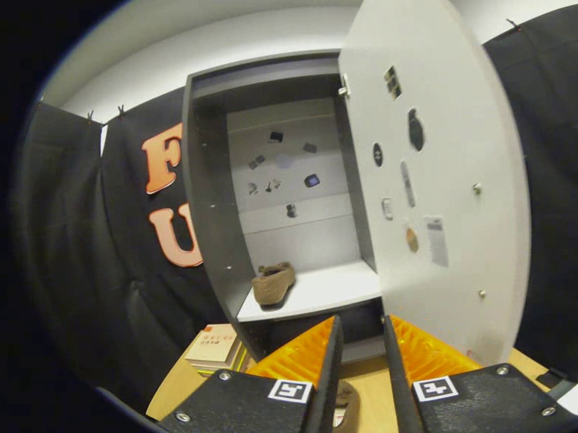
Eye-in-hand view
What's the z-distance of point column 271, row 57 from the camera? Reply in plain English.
The camera sees point column 271, row 57 at a depth of 17.6 inches.
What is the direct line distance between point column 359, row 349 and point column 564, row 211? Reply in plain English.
As the crow flies, point column 359, row 349 to point column 564, row 211 is 36.6 inches.
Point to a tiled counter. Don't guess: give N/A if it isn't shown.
N/A
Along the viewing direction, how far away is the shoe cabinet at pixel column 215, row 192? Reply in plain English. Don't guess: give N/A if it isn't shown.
In this image, the depth of the shoe cabinet at pixel column 215, row 192 is roughly 22.7 inches.
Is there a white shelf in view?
Yes
